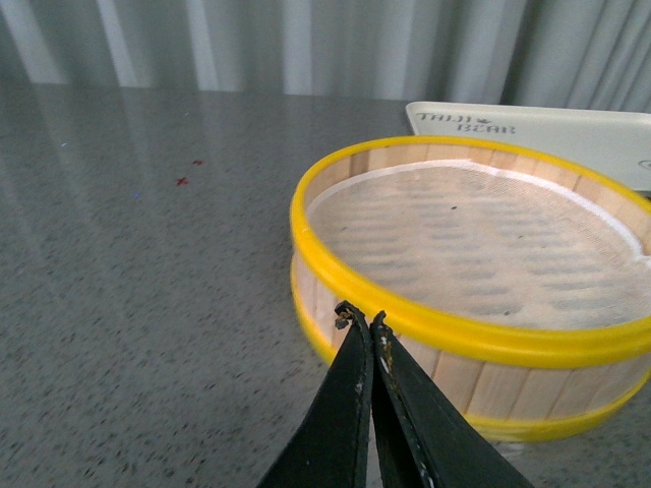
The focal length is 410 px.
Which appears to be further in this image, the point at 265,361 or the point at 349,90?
the point at 349,90

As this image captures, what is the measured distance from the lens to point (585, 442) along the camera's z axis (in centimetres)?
18.6

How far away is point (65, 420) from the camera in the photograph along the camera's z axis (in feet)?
0.61

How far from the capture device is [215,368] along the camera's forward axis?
0.21 meters

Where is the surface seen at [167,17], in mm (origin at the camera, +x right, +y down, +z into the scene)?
(-248, -365, 631)

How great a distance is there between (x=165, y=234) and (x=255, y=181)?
11.5cm

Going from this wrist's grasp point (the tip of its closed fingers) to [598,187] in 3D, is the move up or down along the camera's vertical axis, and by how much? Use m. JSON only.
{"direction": "up", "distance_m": 0.064}

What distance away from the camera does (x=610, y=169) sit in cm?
45.5

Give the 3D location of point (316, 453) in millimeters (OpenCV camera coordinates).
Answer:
(-1, 30, 60)

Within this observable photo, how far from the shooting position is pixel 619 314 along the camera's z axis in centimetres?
21.3

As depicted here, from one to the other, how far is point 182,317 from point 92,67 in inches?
25.16

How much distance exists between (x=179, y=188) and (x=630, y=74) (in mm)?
685

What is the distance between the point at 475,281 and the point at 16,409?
246 millimetres

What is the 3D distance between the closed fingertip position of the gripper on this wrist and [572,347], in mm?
98

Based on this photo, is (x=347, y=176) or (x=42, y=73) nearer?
(x=347, y=176)

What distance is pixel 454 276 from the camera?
0.24 m

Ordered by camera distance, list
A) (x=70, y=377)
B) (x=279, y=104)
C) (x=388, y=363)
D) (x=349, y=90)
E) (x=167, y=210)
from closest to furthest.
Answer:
(x=388, y=363) → (x=70, y=377) → (x=167, y=210) → (x=279, y=104) → (x=349, y=90)

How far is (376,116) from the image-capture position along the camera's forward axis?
0.60 m

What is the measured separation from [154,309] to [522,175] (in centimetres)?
28.6

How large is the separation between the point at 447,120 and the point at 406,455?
58.0 cm

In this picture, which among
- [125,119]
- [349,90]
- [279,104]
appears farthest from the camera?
[349,90]

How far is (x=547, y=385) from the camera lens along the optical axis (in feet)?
0.54

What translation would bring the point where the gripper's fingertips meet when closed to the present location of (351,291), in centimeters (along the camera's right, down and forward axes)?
(0.2, -0.4, 7.3)

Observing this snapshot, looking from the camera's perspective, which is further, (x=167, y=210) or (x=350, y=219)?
(x=167, y=210)

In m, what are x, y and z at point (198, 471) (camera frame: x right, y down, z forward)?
(-0.053, 0.093, 0.170)

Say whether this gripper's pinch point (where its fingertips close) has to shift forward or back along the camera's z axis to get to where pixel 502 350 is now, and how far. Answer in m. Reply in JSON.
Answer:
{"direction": "forward", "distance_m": 0.050}

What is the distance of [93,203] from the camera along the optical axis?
1.163 ft
